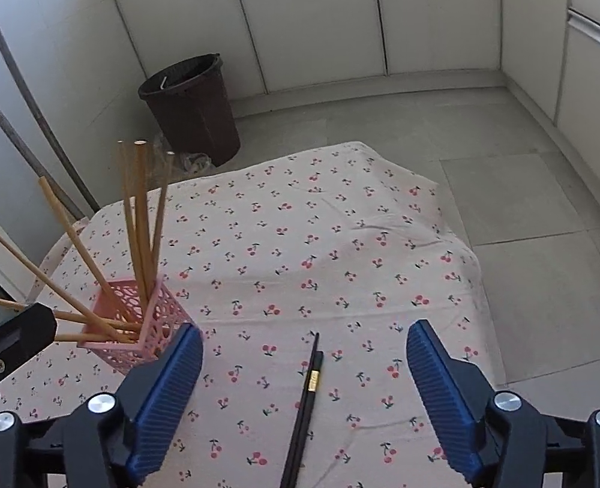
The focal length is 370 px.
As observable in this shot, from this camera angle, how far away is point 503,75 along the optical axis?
3.449 ft

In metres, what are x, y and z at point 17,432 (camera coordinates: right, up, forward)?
(-0.067, -0.045, 0.060)

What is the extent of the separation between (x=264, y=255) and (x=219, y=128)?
718 mm

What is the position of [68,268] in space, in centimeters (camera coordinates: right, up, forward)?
(-37.9, -4.1, 52.0)

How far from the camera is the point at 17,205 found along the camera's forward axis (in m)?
0.608

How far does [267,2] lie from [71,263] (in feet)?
2.981

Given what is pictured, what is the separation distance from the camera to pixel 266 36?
1.029 metres

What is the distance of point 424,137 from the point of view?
0.986 metres

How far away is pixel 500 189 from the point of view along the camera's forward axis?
2.576 ft

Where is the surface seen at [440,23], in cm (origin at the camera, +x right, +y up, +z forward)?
(43.8, 68.9, 94.9)

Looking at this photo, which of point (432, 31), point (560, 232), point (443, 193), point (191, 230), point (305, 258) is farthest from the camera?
point (432, 31)

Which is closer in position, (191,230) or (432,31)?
(191,230)

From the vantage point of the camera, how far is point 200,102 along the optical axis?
933 mm

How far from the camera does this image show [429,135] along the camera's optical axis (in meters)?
0.991

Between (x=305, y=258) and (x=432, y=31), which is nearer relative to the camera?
(x=305, y=258)

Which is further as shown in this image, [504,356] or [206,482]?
[504,356]

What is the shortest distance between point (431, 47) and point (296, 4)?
450mm

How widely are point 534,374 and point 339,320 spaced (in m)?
0.401

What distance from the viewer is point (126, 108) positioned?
1026mm

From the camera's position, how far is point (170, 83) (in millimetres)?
1031

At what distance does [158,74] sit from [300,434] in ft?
3.639

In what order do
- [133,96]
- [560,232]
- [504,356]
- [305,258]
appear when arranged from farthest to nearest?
1. [133,96]
2. [560,232]
3. [504,356]
4. [305,258]

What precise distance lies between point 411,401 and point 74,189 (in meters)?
0.874
